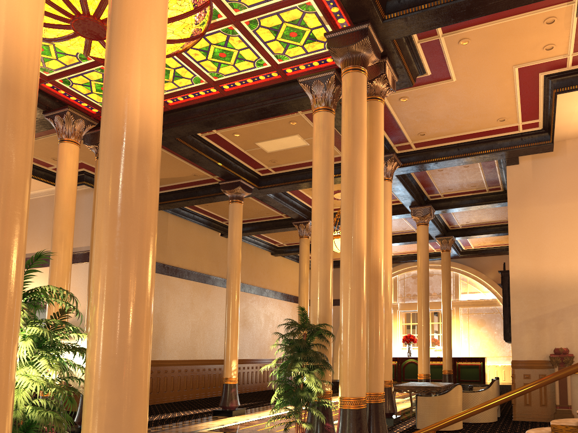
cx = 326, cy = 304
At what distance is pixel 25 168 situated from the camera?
2204 millimetres

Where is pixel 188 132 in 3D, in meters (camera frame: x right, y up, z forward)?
(-2.82, 3.42, 9.81)

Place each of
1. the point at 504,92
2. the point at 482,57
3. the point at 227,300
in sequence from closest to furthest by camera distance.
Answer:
the point at 482,57
the point at 504,92
the point at 227,300

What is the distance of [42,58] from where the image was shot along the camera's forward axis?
7833mm

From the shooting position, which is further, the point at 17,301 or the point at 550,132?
the point at 550,132

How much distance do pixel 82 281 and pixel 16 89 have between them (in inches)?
490

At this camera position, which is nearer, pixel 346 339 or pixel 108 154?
pixel 108 154

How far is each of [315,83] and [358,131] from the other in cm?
174

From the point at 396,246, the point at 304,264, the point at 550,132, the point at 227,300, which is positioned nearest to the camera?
the point at 550,132

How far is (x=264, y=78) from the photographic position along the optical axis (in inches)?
331

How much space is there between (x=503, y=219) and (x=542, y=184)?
20.1 ft

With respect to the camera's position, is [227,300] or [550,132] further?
[227,300]

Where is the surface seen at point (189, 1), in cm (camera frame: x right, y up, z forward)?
(-181, 385, 625)

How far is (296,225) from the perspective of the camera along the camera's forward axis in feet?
53.3

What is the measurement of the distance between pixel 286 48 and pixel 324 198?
2382 mm

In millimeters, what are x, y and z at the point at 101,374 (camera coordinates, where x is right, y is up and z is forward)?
(-1231, -385, 2687)

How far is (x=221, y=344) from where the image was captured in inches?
713

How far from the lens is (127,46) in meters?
2.89

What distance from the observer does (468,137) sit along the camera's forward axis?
10.8 m

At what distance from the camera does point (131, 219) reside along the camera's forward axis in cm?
280

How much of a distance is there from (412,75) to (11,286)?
7411 mm

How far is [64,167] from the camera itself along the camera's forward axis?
29.1 ft

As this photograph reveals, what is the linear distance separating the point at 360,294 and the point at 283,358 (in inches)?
52.2
